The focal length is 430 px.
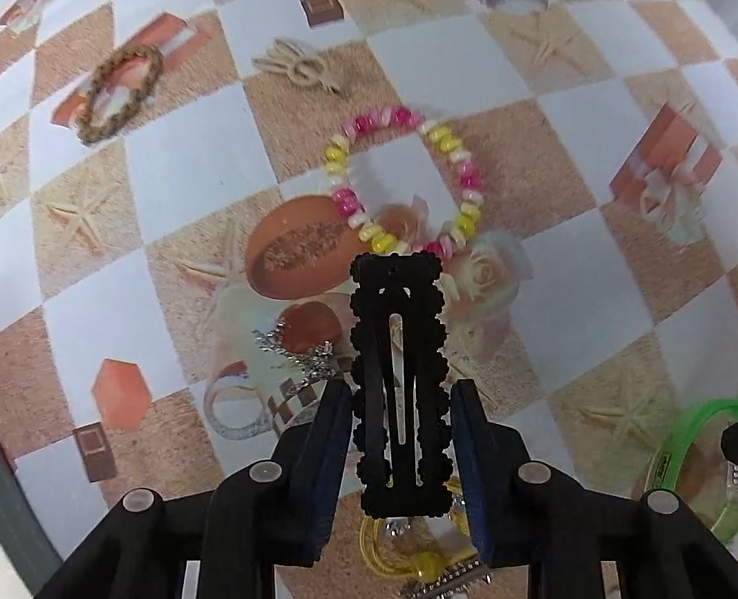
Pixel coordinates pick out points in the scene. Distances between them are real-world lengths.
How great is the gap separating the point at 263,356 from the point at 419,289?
0.072 metres

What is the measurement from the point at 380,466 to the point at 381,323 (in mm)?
43

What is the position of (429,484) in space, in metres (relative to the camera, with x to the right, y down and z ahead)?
(0.017, 0.055, 0.117)

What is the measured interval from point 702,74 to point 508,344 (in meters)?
0.248

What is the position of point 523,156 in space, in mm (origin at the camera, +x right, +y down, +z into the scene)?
(71, -66, 181)

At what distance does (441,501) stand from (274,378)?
8.1cm

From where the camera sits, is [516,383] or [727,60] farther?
[727,60]

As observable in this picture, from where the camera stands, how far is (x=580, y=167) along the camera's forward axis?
181 mm

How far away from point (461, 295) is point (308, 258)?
2.51 inches

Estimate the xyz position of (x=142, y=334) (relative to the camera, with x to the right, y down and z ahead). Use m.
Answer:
(-0.097, 0.016, 0.165)

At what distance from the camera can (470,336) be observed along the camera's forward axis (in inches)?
6.60

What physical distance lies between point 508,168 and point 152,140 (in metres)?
0.171

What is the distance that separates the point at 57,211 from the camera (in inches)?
6.79

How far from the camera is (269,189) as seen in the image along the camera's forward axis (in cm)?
17.5

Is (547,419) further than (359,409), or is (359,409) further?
(547,419)

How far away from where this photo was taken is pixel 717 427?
16.1 cm

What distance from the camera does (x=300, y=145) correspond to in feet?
0.587

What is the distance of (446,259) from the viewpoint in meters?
0.172

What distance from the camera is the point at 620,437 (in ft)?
0.529

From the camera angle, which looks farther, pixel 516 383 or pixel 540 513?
pixel 516 383

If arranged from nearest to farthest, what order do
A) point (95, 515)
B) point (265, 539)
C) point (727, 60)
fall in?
point (265, 539)
point (95, 515)
point (727, 60)

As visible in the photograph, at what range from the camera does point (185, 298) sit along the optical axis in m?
0.168

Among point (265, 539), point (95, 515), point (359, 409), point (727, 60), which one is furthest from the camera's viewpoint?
point (727, 60)
